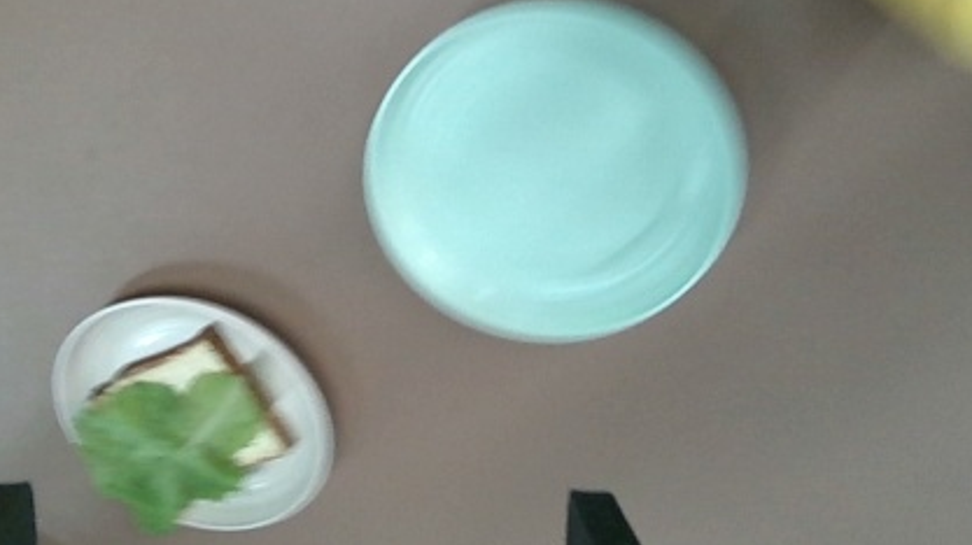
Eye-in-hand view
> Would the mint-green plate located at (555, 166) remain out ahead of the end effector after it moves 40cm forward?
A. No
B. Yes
A
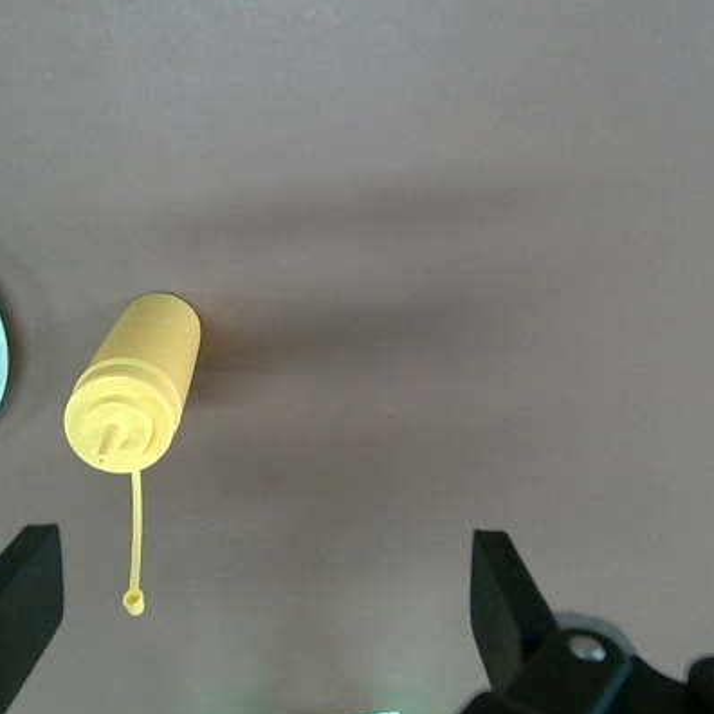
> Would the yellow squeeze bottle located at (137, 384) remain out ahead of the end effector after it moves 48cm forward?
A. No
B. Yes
A
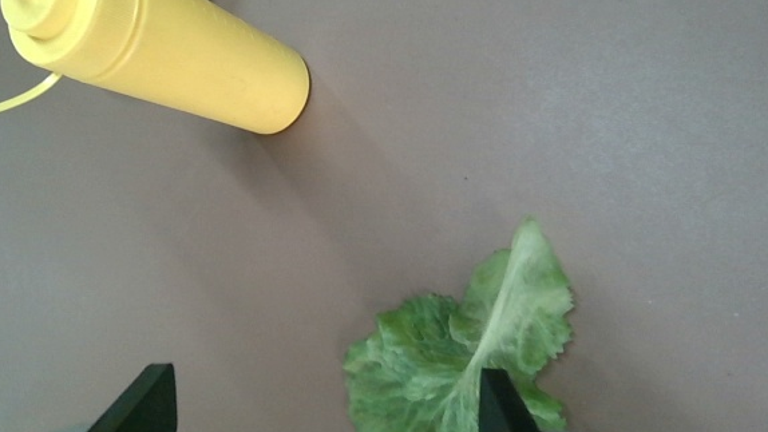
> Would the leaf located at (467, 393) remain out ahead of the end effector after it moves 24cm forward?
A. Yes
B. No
B
